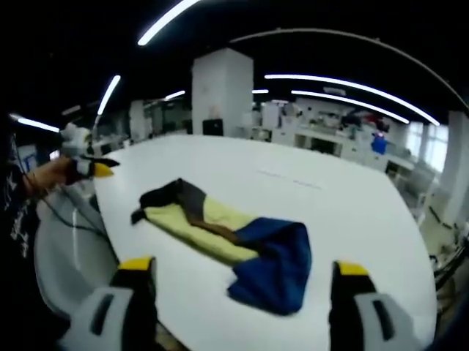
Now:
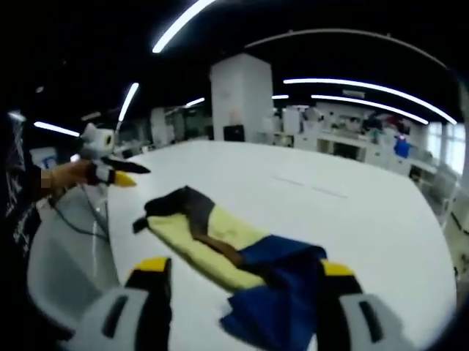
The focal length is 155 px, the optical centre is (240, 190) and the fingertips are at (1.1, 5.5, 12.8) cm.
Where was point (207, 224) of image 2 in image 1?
[202, 211]
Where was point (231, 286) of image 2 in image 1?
[231, 260]
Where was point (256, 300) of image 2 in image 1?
[254, 270]
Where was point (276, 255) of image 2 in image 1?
[267, 232]
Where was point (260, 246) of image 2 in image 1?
[252, 226]
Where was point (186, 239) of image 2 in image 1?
[185, 225]
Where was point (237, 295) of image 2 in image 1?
[237, 267]
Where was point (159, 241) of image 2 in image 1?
[158, 230]
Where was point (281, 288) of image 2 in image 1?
[273, 258]
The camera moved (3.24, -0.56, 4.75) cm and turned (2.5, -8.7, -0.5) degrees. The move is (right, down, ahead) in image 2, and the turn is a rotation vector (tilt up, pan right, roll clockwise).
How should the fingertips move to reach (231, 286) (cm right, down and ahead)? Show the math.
In image 1: (231, 260)
Lens distortion: large, but it mostly cancels out here
With the camera's turn undone = (231, 260) rotated by (-2.5, 8.7, 0.5) degrees = (254, 269)
Shift in x = 254 - 231 = 23 px
Pixels from centre = 254 - 240 = 14 px
Depth = (focal length · move right - pixels from centre · move ahead) / shift = (155 · 3.24 - 14 · 4.75) / 23 = (502.2 - 66.5) / 23 = 435.7 / 23 = 18.9 cm
Right of the camera ≈ -1.3 cm
Down from the camera ≈ 13.6 cm
From the fingertips = (right, down, depth) - fingertips = (-1.3, 13.6, 18.9) - (1.1, 5.5, 12.8) = (-2.4, 8.1, 6.1) cm
Is that point where the fingertips would close? no
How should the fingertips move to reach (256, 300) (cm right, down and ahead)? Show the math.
In image 1: (254, 270)
Lens distortion: large, but it mostly cancels out here
With the camera's turn undone = (254, 270) rotated by (-2.5, 8.7, 0.5) degrees = (278, 281)
Shift in x = 278 - 256 = 22 px
Pixels from centre = 278 - 240 = 38 px
Depth = (focal length · move right - pixels from centre · move ahead) / shift = (155 · 3.24 - 38 · 4.75) / 22 = (502.2 - 180.5) / 22 = 321.7 / 22 = 14.6 cm
Right of the camera ≈ 1.9 cm
Down from the camera ≈ 12.9 cm
From the fingertips = (right, down, depth) - fingertips = (1.9, 12.9, 14.6) - (1.1, 5.5, 12.8) = (0.8, 7.4, 1.8) cm
Is that point where the fingertips would close? no
